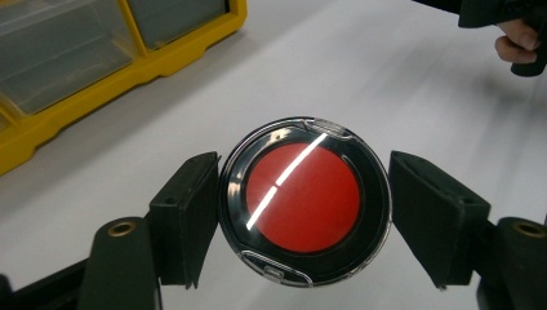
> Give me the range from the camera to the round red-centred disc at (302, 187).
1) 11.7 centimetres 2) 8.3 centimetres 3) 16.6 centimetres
2)
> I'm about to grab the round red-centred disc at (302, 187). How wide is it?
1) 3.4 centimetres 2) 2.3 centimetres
1)
